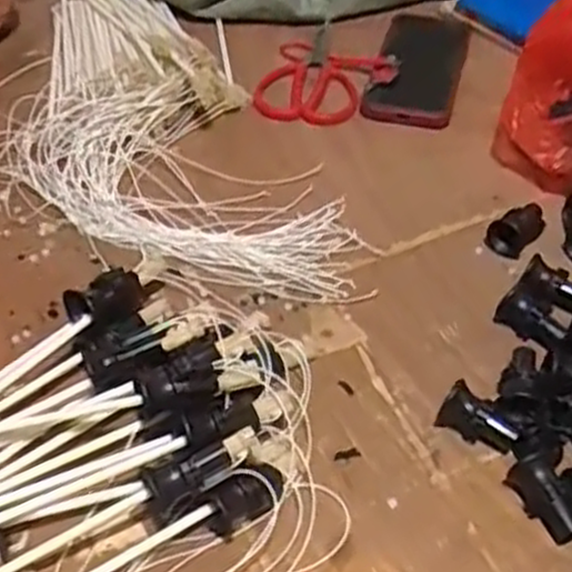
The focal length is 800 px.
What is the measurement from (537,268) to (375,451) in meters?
0.175

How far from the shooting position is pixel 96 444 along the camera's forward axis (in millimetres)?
469

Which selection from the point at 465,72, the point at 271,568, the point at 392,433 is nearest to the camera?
the point at 271,568

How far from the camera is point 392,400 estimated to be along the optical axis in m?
0.511

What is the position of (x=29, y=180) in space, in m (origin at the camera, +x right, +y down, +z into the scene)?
(-0.206, -0.085, 0.641)

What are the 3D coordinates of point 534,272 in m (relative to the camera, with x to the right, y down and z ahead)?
(0.170, -0.009, 0.547)

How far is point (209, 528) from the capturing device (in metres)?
0.444

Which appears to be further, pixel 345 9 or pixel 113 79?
pixel 345 9

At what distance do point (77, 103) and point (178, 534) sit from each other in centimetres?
38.8

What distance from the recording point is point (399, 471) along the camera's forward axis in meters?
0.474

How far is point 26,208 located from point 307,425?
0.977 feet

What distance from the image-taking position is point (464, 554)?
43.9cm

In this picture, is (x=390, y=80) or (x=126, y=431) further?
(x=390, y=80)

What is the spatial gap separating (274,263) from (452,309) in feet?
0.431

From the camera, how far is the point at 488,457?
0.482m

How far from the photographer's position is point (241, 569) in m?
0.428

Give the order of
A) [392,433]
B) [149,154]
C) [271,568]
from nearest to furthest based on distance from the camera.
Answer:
[271,568]
[392,433]
[149,154]

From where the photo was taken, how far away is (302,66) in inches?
29.82

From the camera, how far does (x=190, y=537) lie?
44.1cm

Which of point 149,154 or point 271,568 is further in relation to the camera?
point 149,154

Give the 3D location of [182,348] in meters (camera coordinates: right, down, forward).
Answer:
(-0.064, 0.038, 0.493)

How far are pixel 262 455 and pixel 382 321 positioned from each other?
141mm

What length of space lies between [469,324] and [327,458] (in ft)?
0.488
